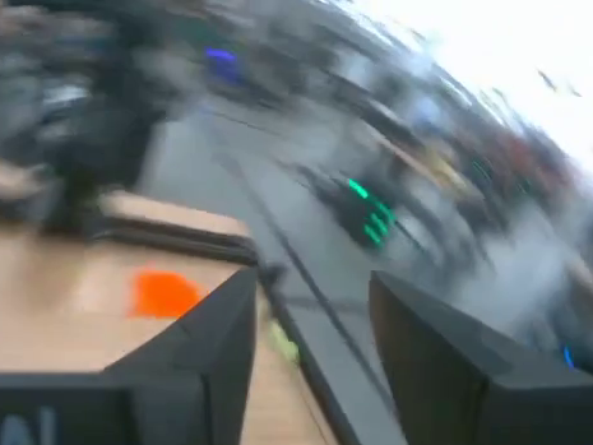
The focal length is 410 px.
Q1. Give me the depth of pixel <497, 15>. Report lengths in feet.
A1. About 10.6 ft

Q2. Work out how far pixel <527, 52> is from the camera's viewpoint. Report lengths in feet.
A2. About 10.1 ft

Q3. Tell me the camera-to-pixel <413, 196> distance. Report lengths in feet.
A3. About 11.6 ft

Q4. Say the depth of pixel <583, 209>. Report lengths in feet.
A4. About 9.2 ft

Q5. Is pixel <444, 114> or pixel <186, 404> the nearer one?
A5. Pixel <186, 404>

